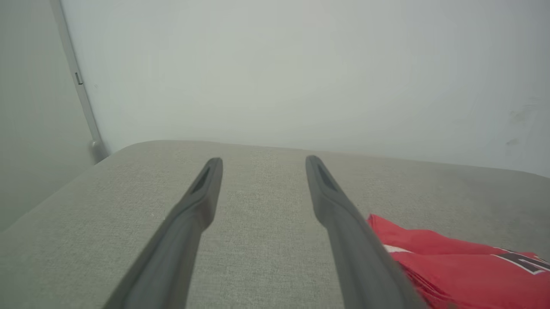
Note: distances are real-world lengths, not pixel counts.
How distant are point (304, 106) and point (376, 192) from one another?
14.34 inches

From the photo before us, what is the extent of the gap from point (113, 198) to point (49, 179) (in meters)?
0.50

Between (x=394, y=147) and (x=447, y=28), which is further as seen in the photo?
(x=394, y=147)

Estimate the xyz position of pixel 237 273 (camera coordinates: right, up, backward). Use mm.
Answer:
(-39, -135, -222)

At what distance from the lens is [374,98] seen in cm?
62.7

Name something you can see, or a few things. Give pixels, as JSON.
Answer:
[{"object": "garment", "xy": [450, 266]}]

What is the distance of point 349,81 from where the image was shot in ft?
2.00

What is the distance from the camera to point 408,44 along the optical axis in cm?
56.0

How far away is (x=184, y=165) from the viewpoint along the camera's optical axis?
0.41 m

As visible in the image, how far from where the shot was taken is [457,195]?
0.37 meters

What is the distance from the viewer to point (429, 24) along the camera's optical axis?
0.54 m

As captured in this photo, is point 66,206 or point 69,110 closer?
point 66,206

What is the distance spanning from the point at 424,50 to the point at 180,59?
687mm

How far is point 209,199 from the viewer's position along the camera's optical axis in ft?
0.27

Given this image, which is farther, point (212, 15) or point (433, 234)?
point (212, 15)

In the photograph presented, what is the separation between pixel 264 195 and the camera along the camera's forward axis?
33.7cm

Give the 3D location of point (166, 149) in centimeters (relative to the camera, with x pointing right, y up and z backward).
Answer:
(-24.3, -0.5, -47.4)

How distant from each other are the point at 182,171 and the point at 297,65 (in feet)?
1.38
